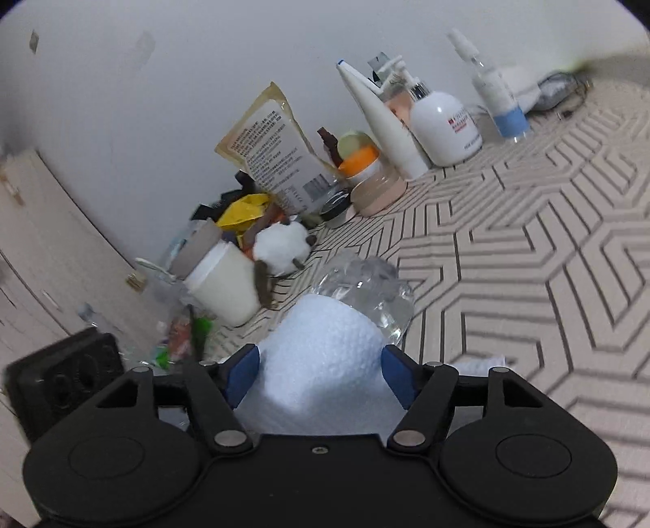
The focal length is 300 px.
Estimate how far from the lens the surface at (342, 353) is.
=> Looks like 0.125 meters.
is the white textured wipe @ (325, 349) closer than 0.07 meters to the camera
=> no
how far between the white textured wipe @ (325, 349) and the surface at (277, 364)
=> ~0.022 meters
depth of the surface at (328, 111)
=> Roughly 0.473 meters from the viewpoint.
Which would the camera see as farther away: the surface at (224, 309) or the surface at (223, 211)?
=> The surface at (223, 211), by depth.
